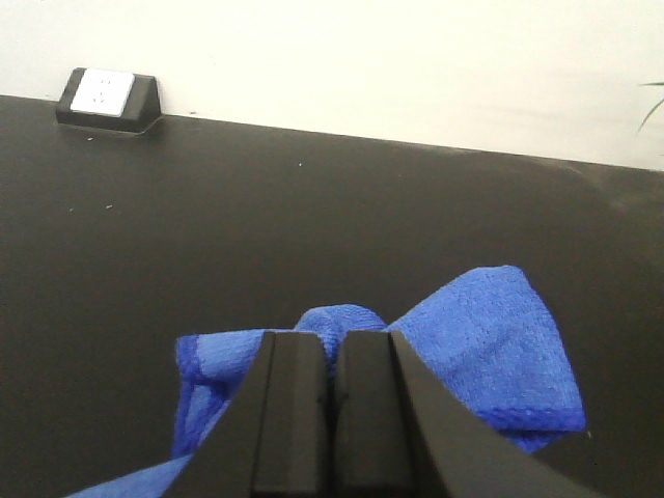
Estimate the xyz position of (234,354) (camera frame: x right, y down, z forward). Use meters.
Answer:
(-0.025, 0.032, 0.136)

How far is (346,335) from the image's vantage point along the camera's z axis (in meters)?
0.109

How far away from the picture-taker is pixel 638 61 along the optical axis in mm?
781

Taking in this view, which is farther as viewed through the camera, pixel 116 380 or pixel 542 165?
pixel 542 165

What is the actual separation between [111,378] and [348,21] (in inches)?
23.94

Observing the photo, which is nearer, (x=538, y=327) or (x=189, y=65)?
(x=538, y=327)

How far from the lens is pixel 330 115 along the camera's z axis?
0.886 metres

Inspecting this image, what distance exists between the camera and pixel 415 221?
691 mm

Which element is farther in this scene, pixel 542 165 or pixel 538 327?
pixel 542 165

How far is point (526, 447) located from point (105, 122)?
2.784 feet

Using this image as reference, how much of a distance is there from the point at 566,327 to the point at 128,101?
732 millimetres

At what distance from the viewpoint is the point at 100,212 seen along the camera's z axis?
659mm

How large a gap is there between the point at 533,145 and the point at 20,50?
0.896 meters

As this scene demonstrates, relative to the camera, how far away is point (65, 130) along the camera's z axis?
0.842 metres

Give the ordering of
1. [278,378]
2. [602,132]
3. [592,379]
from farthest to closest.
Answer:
[602,132], [592,379], [278,378]

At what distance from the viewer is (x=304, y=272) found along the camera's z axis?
0.587 m

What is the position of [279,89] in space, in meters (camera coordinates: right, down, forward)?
(-0.087, -0.242, 0.873)

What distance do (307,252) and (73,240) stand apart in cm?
27.6

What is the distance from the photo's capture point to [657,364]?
0.510 meters

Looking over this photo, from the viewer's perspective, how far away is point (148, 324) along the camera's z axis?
506 millimetres

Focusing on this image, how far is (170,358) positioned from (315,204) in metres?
0.307

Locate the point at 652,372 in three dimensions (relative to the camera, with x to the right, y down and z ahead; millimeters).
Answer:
(311, 137, 500)

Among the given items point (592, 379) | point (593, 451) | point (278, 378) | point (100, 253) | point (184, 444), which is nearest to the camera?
point (278, 378)
